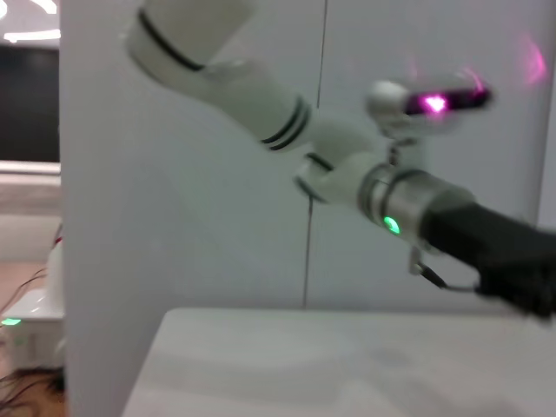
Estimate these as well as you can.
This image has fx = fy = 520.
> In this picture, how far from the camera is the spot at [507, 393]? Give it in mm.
586 mm.
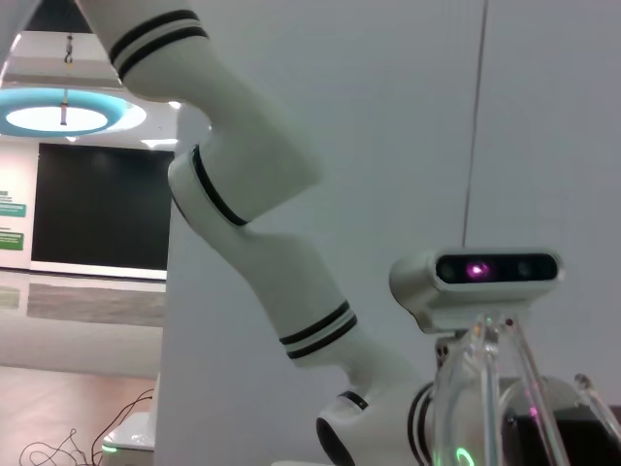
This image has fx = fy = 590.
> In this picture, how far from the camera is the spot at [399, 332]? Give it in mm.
716 mm.
